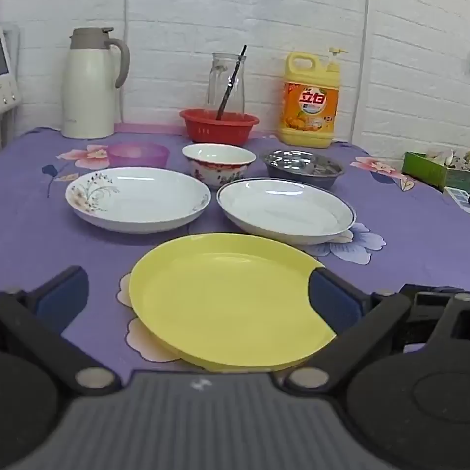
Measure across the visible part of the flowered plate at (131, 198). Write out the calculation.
Real size ≈ 17.5 cm
Edges: (66, 200), (209, 200)
Apparent size = 209 − 66 = 143 px
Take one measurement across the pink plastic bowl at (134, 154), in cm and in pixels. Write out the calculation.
Real size ≈ 9.4 cm
Edges: (107, 154), (168, 155)
Apparent size = √((168 − 107)² + (155 − 154)²) = 61 px
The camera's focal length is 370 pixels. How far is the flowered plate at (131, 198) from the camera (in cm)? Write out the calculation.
Distance from the camera = focal length × real size / apparent size = 370 × 17.5 / 143 = 45.3 cm
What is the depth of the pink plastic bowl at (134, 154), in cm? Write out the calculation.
Distance from the camera = focal length × real size / apparent size = 370 × 9.4 / 61 = 57.0 cm
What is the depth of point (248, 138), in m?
0.922
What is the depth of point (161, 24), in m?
0.871
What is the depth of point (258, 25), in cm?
90.0
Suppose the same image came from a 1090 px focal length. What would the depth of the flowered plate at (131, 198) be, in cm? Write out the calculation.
Distance from the camera = focal length × real size / apparent size = 1090 × 17.5 / 143 = 133.4 cm
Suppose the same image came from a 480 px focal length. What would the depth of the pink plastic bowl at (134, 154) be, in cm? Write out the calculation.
Distance from the camera = focal length × real size / apparent size = 480 × 9.4 / 61 = 74.0 cm
